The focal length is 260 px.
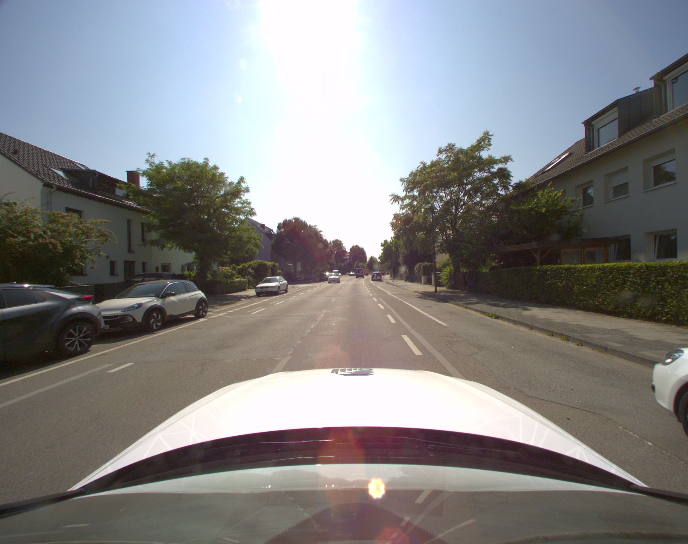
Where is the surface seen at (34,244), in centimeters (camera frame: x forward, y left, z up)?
(880, 1073, 88)

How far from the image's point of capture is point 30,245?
8859 mm

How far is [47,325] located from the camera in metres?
4.85

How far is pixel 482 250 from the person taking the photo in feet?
47.8

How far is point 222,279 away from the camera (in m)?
20.5

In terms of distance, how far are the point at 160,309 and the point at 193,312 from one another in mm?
1851

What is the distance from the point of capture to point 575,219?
14076 millimetres

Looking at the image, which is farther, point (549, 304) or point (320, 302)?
point (320, 302)

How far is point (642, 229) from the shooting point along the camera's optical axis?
10898 millimetres

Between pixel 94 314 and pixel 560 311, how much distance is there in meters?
12.9

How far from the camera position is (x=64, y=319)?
521cm

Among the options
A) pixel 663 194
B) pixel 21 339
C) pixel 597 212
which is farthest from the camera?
pixel 597 212

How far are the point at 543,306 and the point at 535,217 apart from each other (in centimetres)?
583

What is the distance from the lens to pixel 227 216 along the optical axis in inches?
821

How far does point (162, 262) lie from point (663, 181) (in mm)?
31946

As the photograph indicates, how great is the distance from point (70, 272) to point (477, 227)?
65.3 ft

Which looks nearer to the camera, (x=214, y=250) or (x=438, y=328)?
(x=438, y=328)

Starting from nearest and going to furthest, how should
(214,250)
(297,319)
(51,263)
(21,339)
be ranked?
(21,339), (297,319), (51,263), (214,250)

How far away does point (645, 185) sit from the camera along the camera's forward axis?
1085cm

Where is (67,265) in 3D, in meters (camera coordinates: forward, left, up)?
(10.44, 11.42, 0.19)

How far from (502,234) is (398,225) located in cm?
692

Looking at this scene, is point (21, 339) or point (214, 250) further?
point (214, 250)

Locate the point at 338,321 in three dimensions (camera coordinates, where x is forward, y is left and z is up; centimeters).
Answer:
(768, 32, -149)
